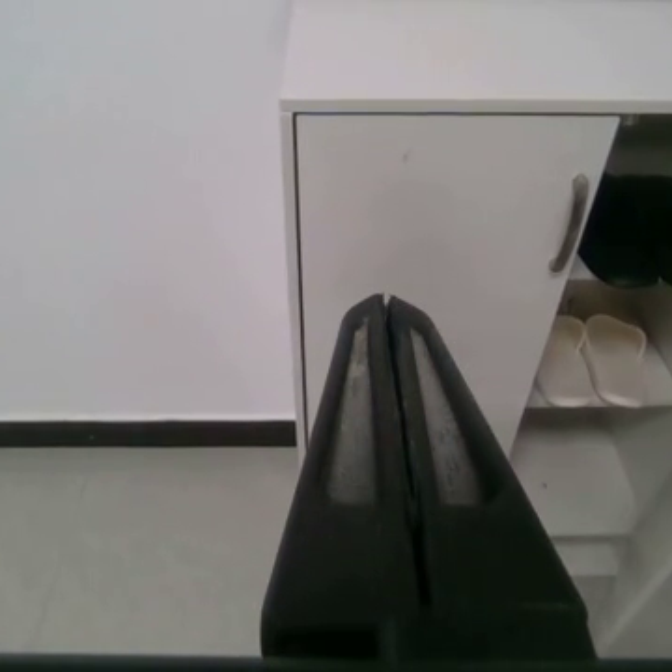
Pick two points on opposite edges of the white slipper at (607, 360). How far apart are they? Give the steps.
Physical size ~ 8.3 cm
Edges: (586, 360), (640, 362)
Size in pixels = sqrt((640 - 586)**2 + (362 - 360)**2) = 54 px
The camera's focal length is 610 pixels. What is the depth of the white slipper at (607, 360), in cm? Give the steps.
Depth = focal length * physical size / size in pixels = 610 * 8.3 / 54 = 93.8 cm
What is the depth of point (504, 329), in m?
0.662
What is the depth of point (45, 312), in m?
1.020
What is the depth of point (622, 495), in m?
1.035
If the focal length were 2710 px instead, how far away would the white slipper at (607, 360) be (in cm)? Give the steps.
Depth = focal length * physical size / size in pixels = 2710 * 8.3 / 54 = 416.5 cm
